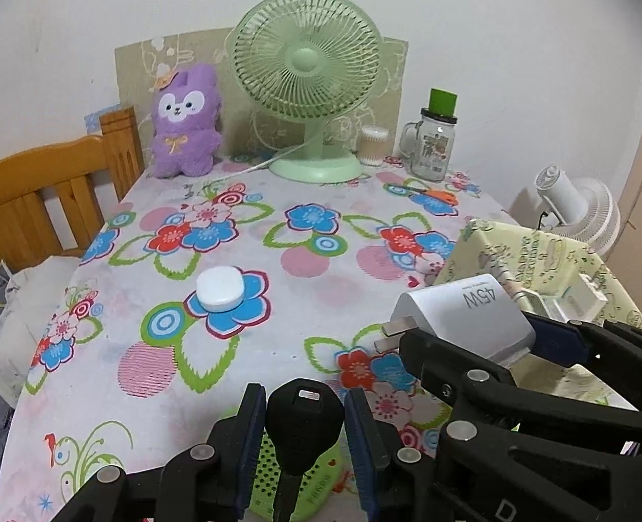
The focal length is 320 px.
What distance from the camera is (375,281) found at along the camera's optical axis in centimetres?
32.9

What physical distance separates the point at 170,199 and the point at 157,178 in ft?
0.404

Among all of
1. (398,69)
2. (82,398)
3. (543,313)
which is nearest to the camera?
(82,398)

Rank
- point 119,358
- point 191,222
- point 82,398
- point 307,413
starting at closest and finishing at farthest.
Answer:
point 307,413 < point 82,398 < point 119,358 < point 191,222

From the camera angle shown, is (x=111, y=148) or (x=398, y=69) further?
(x=398, y=69)

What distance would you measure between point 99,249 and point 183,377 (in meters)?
0.255

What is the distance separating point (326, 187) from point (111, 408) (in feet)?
1.426

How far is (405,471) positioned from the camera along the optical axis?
6.1 centimetres

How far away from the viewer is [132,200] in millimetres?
458

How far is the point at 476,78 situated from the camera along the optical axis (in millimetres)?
595

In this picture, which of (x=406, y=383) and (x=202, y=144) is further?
(x=202, y=144)

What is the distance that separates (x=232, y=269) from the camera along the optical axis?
30.1 cm

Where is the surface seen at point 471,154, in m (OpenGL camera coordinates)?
(0.388, 0.290, -0.720)

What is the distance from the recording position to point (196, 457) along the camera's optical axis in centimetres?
6.3

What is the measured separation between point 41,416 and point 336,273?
1.067ft

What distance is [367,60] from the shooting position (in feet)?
1.228

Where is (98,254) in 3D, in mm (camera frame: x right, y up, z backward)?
(-289, 20, -339)

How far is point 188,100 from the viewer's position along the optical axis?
0.477 metres

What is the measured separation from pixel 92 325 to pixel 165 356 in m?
0.101

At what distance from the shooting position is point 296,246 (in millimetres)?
368

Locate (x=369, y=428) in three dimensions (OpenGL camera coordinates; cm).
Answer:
(1.5, -4.9, -8.2)

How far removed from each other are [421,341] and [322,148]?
505 millimetres

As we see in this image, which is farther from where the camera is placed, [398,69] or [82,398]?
[398,69]
